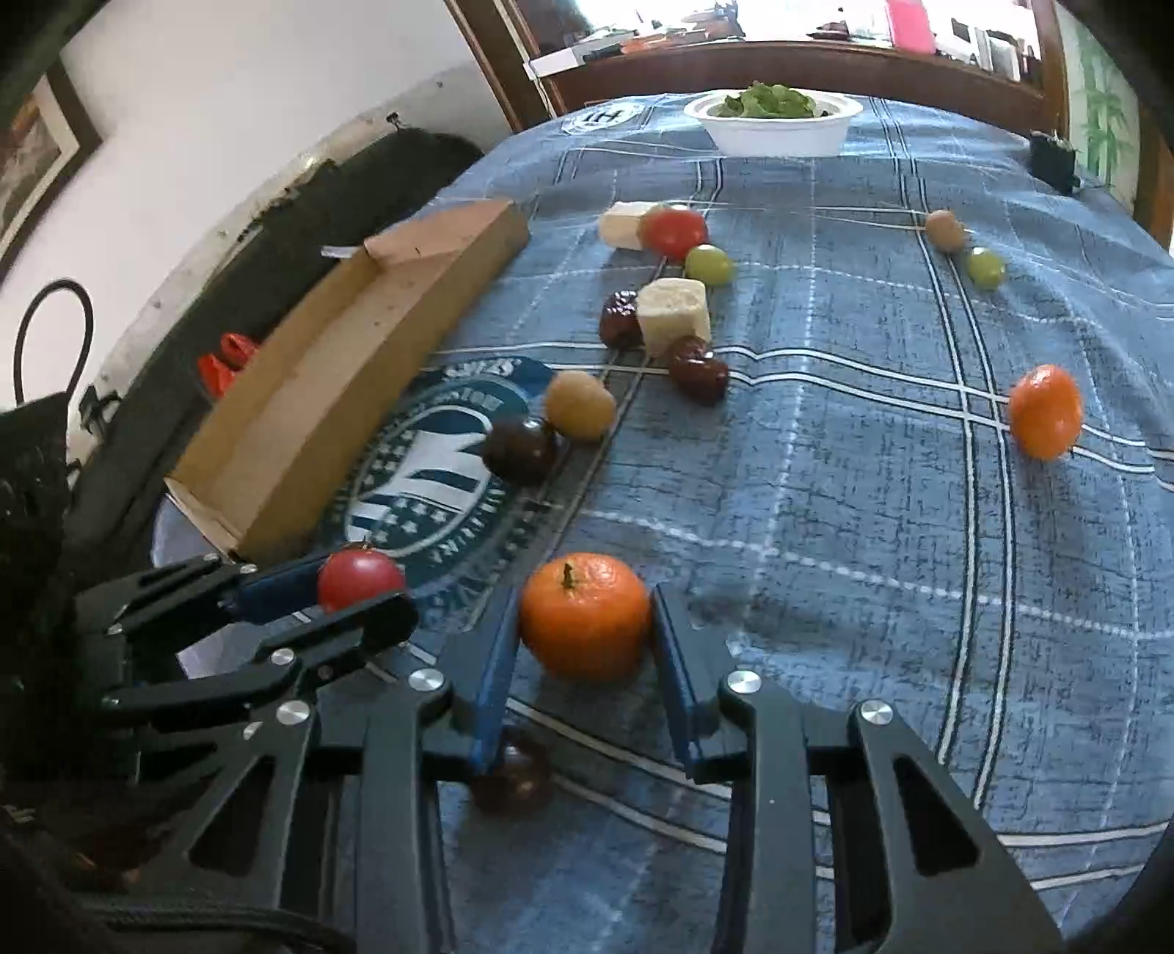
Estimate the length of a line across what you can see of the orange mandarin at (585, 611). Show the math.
Actual span: about 3.3 cm
Edges: (585, 552), (585, 680)
Apparent span = 680 - 552 = 128 px
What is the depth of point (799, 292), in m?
0.179
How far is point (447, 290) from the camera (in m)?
0.244
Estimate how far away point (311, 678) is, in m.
0.094
